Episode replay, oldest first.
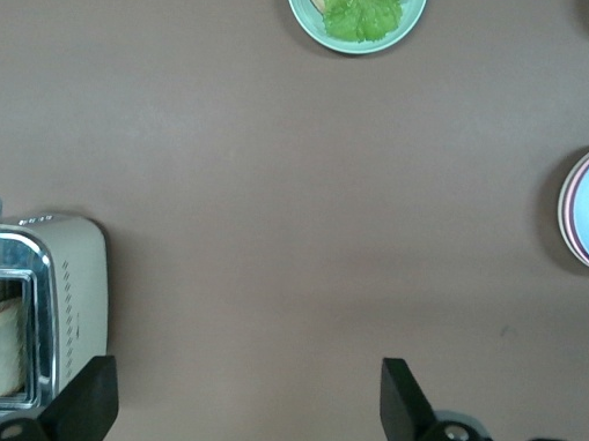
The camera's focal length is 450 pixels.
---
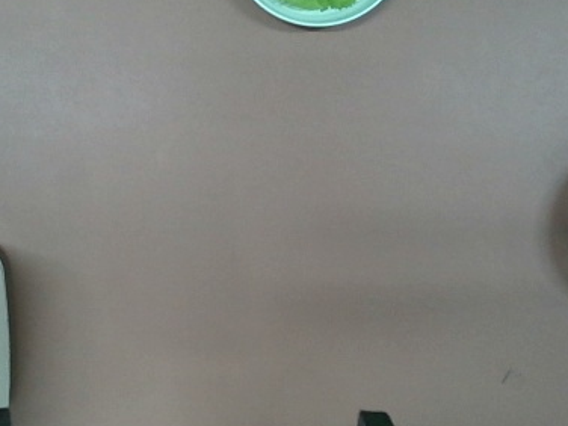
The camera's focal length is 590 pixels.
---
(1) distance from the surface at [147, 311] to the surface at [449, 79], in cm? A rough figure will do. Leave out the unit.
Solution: 44
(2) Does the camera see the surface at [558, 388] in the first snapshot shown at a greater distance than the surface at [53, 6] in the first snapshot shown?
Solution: Yes.
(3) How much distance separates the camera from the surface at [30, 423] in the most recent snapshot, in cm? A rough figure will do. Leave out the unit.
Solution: 69
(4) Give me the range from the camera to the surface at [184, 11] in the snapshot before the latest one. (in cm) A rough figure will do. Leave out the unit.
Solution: 63
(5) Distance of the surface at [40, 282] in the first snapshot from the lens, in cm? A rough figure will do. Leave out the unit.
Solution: 48
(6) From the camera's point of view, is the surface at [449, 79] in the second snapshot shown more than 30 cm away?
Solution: Yes.
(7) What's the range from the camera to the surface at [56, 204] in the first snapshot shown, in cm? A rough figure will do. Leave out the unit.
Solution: 64
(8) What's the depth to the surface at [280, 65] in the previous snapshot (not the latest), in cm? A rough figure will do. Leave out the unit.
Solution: 64
